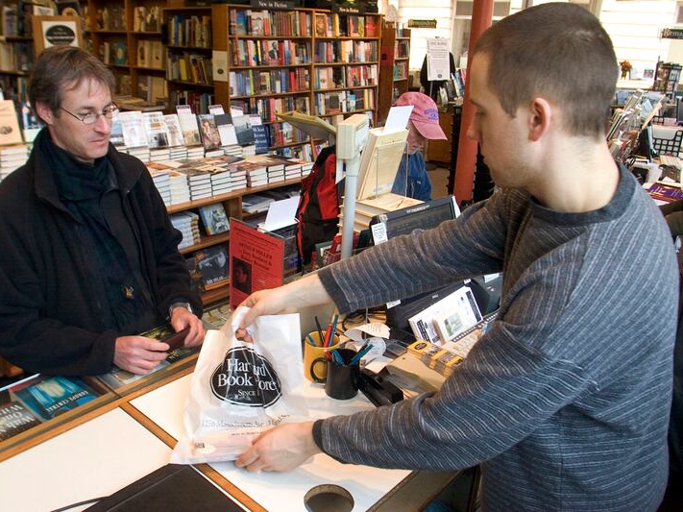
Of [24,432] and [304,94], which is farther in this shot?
[304,94]

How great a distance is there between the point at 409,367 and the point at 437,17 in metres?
11.1

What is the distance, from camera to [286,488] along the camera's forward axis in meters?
0.99

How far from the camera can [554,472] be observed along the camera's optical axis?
2.89 feet

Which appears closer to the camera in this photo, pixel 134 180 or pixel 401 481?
pixel 401 481

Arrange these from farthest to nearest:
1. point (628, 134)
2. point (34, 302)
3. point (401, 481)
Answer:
point (628, 134) > point (34, 302) > point (401, 481)

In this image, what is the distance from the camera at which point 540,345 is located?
2.39ft

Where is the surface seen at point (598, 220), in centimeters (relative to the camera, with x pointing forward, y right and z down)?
(79, 39, -5)

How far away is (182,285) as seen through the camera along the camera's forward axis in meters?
1.86

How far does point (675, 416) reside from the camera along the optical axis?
92.7 inches

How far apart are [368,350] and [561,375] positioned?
2.02 ft

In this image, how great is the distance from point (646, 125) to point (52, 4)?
5.60 metres

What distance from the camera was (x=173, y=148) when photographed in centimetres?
359

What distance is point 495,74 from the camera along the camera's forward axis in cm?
77

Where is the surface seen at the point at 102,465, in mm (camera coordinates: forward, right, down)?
(1025, -462, 405)

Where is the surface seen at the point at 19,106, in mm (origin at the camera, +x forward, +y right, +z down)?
(2968, -1796, -836)

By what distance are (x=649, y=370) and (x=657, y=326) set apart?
0.08 metres

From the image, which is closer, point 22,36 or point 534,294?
point 534,294

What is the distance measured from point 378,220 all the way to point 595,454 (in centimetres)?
87

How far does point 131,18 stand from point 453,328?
5.74m

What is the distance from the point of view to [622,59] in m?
9.05

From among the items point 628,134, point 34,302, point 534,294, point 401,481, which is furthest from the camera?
point 628,134

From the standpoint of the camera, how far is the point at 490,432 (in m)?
0.79
